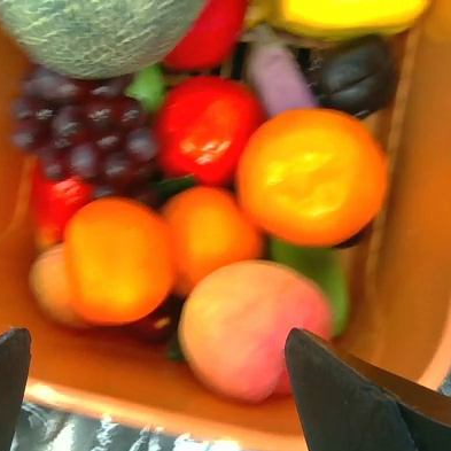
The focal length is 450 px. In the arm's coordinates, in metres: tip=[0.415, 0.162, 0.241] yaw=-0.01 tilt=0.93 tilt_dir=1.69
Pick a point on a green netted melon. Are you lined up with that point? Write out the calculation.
Green netted melon: at (84, 39)
Going straight down, the gripper lands at: (188, 325)
Error right in the picture ≈ -0.040 m
Error up in the picture ≈ 0.133 m
Picture right, in the arm's axes = (cos(yaw), sin(yaw)) = (cos(-0.01), sin(-0.01)) = (1.000, -0.010)
Picture up, in the arm's axes = (-sin(yaw), cos(yaw)) = (0.010, 1.000)
Move = error right × picture right + error up × picture up = -0.040 × (1.000, -0.010) + 0.133 × (0.010, 1.000) = (-0.039, 0.133) m
Goal = tip + move = (0.415, 0.162) + (-0.039, 0.133) = (0.376, 0.295) m
Length of the move = √((-0.039)² + 0.133²) = 0.139 m
Lined up (within 0.02 m)? 0.139 ≥ 0.02, so no
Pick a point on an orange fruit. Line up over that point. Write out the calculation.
Orange fruit: at (311, 175)
Going straight down, the gripper lands at: (188, 325)
Error right in the picture ≈ 0.066 m
Error up in the picture ≈ 0.080 m
Picture right, in the arm's axes = (cos(yaw), sin(yaw)) = (cos(-0.01), sin(-0.01)) = (1.000, -0.010)
Picture up, in the arm's axes = (-sin(yaw), cos(yaw)) = (0.010, 1.000)
Move = error right × picture right + error up × picture up = 0.066 × (1.000, -0.010) + 0.080 × (0.010, 1.000) = (0.067, 0.079) m
Goal = tip + move = (0.415, 0.162) + (0.067, 0.079) = (0.482, 0.241) m
Length of the move = √(0.067² + 0.079²) = 0.104 m
Lined up already (within 0.02 m)? 0.104 ≥ 0.02, so no
